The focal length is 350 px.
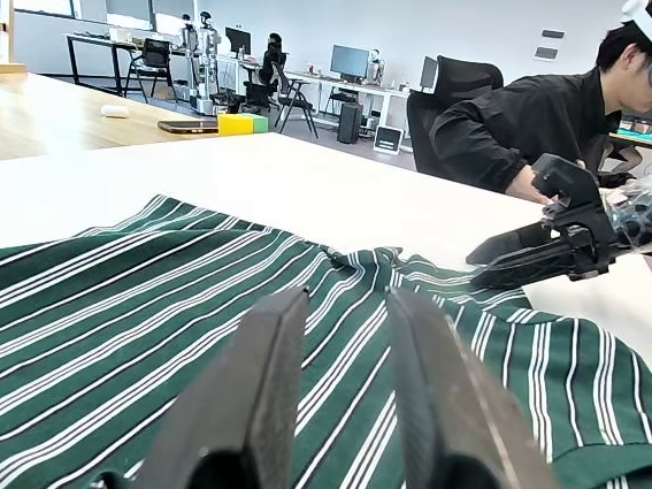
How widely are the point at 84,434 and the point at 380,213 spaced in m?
0.382

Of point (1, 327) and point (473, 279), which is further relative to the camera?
point (473, 279)

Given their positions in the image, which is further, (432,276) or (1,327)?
(432,276)

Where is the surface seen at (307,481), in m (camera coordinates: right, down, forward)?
(-0.008, 0.101, 0.144)

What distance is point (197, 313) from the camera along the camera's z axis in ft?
0.760

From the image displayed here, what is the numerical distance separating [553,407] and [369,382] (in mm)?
105

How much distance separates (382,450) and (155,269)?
20.4 centimetres

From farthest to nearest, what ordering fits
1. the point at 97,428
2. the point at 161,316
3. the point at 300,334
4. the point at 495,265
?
the point at 495,265 > the point at 161,316 > the point at 97,428 > the point at 300,334

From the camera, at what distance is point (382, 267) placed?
29.7cm

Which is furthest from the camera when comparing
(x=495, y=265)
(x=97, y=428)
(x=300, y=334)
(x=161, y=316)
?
(x=495, y=265)

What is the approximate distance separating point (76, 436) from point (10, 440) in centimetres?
2.4

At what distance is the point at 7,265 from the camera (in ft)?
0.728

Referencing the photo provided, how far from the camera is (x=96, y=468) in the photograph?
0.461ft

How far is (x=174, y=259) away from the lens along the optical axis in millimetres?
281

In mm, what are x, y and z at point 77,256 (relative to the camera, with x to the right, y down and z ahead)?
(-170, 8, 244)

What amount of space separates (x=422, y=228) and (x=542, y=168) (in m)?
0.161

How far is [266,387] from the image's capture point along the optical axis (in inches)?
2.30

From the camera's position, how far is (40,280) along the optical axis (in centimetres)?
22.7

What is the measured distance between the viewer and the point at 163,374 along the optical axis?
0.186m

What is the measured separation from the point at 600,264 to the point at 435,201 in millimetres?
286

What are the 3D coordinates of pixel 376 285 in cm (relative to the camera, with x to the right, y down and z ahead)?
(4.2, 3.4, 28.4)

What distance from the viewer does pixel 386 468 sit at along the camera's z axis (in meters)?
0.152
